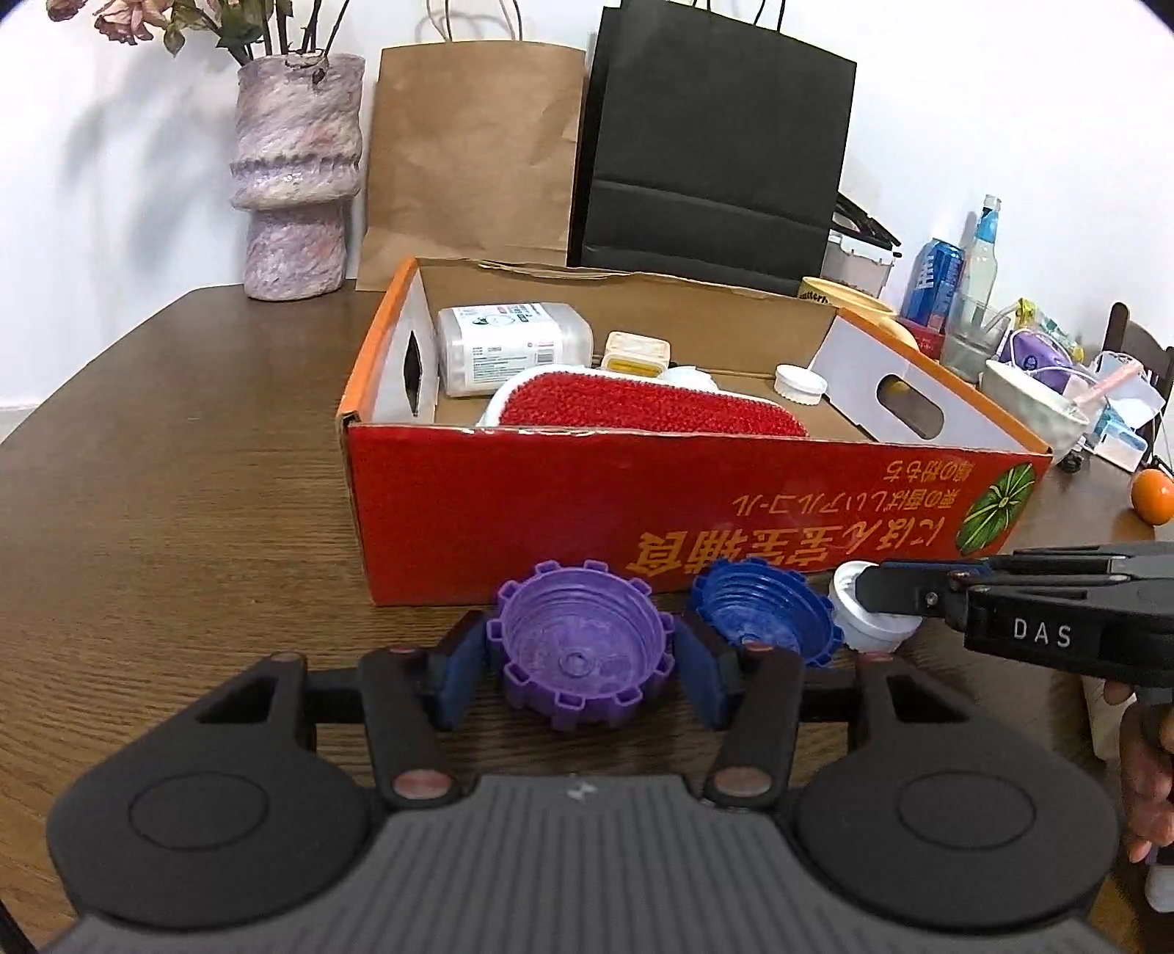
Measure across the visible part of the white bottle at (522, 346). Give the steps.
True size ≈ 8.7 cm
Endpoints: (439, 353), (592, 341)
Size in pixels = √((592 - 439)² + (353 - 341)²) = 153 px
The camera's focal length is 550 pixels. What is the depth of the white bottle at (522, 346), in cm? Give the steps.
Distance from the camera = focal length · true size / size in pixels = 550 · 8.7 / 153 = 31.3 cm
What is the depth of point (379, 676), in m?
0.09
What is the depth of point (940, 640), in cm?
19.4
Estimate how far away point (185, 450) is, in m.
0.23
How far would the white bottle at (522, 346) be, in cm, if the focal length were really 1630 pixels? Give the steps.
Distance from the camera = focal length · true size / size in pixels = 1630 · 8.7 / 153 = 92.7 cm
